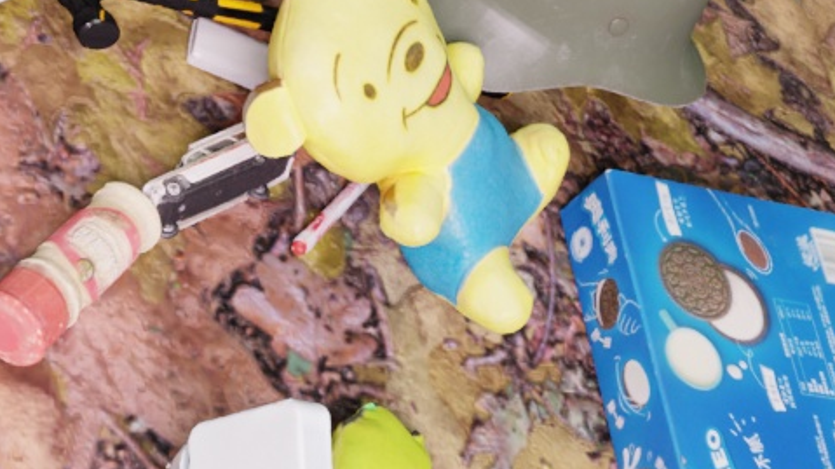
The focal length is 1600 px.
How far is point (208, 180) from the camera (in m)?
0.839
